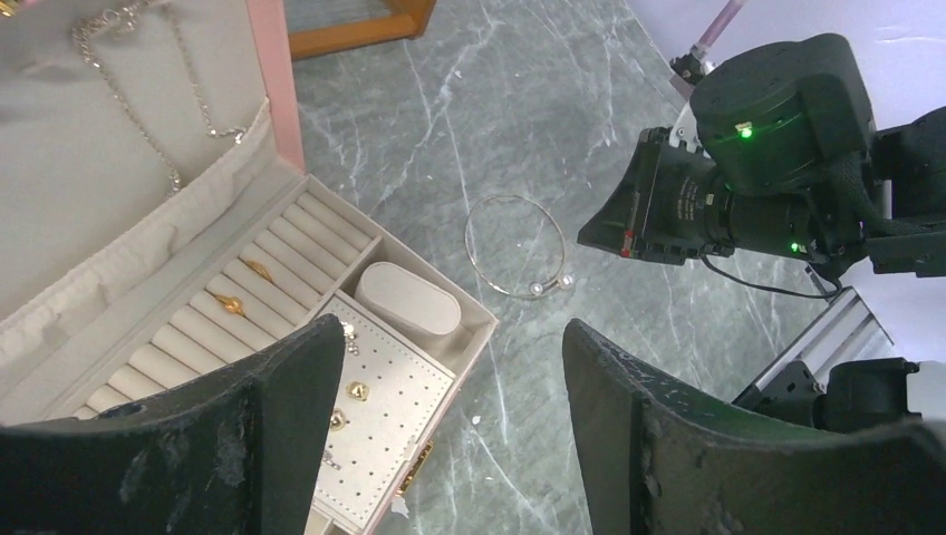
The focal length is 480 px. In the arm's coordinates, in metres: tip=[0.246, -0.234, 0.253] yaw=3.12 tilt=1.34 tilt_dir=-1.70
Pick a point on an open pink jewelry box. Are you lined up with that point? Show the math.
Open pink jewelry box: at (273, 67)
Going straight down, the gripper lands at: (354, 404)
Offset right in the image ≈ -0.077 m
Offset up in the image ≈ 0.161 m
Image right, in the arm's axes = (cos(yaw), sin(yaw)) = (cos(3.12), sin(3.12)) = (-1.000, 0.022)
Image up, in the arm's axes = (-sin(yaw), cos(yaw)) = (-0.022, -1.000)
Move = offset right * image right + offset up * image up = -0.077 * (-1.000, 0.022) + 0.161 * (-0.022, -1.000) = (0.073, -0.163) m
Goal = tip + move = (0.246, -0.234) + (0.073, -0.163) = (0.319, -0.397) m
Length of the move = sqrt(0.073^2 + (-0.163)^2) = 0.179 m
Lined up (within 0.02 m)? 0.179 >= 0.02, so no
